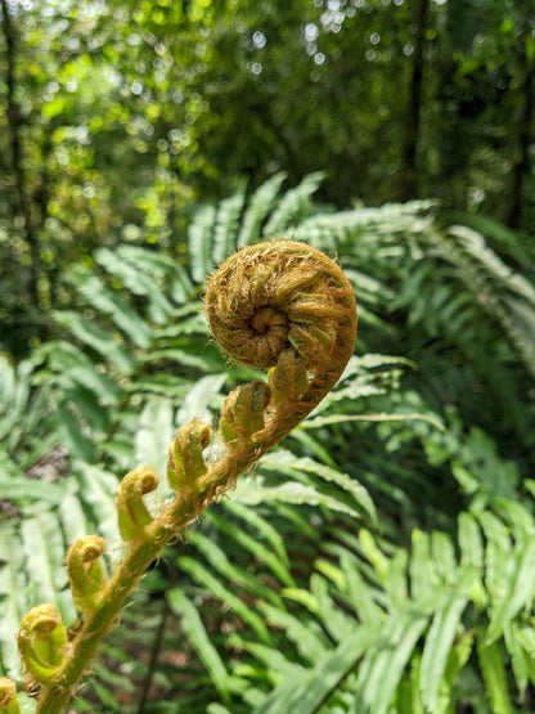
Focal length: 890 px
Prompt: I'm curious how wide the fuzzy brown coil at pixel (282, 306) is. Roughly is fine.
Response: 0.04 m.

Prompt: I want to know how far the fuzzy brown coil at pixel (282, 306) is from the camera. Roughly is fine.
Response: 0.23 m.

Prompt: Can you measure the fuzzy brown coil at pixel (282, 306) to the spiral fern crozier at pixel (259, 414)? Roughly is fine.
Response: 0.03 m.

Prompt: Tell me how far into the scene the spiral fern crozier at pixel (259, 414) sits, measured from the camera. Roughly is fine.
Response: 0.24 m.

